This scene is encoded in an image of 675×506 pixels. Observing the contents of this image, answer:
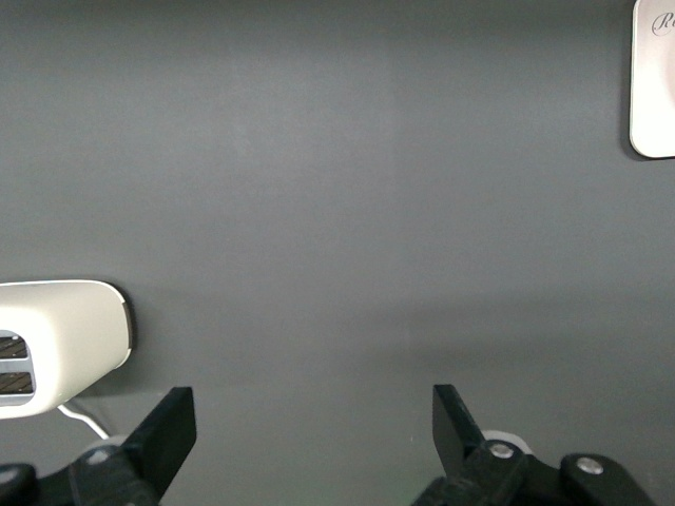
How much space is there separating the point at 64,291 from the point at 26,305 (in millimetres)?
83

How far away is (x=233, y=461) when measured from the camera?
631mm

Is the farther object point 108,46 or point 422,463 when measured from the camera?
point 422,463

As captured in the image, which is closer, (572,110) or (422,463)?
(572,110)

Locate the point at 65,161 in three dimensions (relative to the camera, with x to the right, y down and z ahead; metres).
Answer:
(-0.392, -0.137, 0.578)

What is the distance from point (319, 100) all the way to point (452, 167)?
206mm

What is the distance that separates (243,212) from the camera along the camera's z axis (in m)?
0.58

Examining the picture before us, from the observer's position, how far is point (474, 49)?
1.790ft

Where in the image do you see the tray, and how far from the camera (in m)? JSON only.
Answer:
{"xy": [654, 95], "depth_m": 0.545}

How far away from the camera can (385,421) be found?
616 millimetres

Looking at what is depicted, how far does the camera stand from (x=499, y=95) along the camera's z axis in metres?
0.55

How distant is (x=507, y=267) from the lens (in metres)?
0.58

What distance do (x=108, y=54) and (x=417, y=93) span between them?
0.43m

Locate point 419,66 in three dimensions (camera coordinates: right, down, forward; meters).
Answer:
(0.106, -0.258, 0.550)

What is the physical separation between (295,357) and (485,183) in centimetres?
37.0

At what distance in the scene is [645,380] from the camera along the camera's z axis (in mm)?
598

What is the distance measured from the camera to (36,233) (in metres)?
0.59
